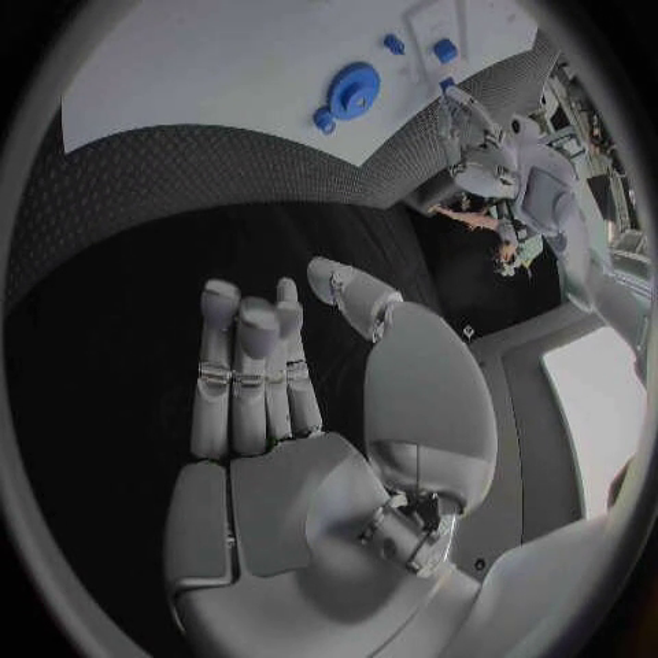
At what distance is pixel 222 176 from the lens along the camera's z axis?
0.535ft

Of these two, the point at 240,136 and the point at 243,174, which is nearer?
the point at 240,136

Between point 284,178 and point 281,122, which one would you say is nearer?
point 281,122

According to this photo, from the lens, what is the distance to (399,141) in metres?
0.267

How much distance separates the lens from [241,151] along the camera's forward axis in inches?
5.89

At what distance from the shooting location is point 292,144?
0.587 feet

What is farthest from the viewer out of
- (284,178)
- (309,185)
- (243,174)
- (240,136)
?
(309,185)

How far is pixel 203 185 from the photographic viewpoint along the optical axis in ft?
0.512

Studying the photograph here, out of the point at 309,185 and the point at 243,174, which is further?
the point at 309,185

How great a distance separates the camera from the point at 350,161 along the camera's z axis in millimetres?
269

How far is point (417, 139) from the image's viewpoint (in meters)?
0.273

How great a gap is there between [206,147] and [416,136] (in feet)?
1.197

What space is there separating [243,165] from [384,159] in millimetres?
295

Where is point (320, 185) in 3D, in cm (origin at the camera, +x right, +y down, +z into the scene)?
(-0.6, -21.2, 30.6)

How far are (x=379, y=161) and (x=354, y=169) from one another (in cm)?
6.2

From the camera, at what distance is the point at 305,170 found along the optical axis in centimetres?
24.1

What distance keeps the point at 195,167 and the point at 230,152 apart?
0.038 metres

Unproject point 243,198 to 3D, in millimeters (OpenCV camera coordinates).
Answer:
(-111, -145, 220)

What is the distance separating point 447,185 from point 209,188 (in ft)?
5.594

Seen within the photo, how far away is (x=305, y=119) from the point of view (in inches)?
5.94

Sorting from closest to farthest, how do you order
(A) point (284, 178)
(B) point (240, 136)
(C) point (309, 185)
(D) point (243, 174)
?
(B) point (240, 136) → (D) point (243, 174) → (A) point (284, 178) → (C) point (309, 185)

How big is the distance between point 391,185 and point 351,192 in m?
0.178

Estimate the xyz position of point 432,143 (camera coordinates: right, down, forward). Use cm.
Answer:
(25.4, -34.6, 30.5)
